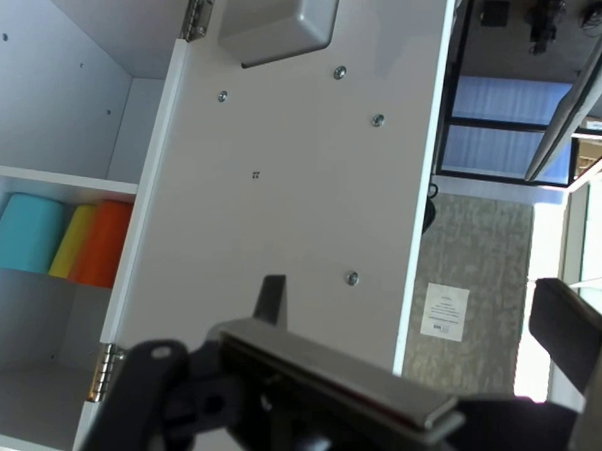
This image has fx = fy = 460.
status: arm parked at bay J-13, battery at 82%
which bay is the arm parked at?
the arm is parked at bay J-13.
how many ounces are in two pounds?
32 ounces
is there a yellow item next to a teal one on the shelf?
yes, there is
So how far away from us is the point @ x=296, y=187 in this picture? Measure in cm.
30.1
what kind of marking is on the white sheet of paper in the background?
it has some lines of small dark print on it.
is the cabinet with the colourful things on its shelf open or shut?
it's open
